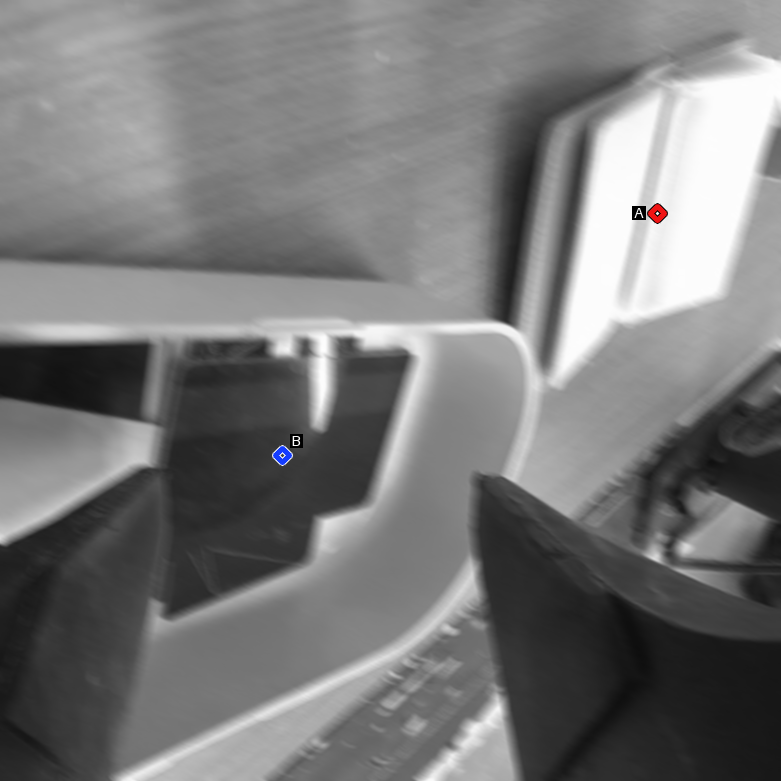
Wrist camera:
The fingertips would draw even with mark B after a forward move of 3 centimetres.
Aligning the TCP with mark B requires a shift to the left.
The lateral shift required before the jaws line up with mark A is 13 centimetres right.
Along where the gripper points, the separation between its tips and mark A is 14 centimetres.
